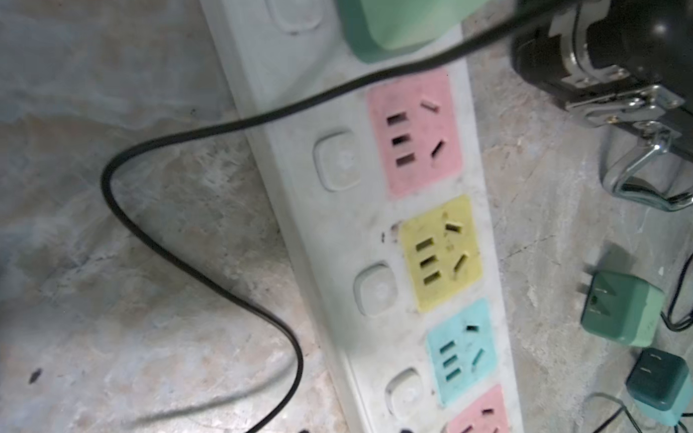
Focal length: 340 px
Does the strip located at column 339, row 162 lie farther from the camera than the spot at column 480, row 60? No
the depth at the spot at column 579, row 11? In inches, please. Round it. 6 inches
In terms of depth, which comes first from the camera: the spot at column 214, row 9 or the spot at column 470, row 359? The spot at column 214, row 9
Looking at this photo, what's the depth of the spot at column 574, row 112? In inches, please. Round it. 7 inches
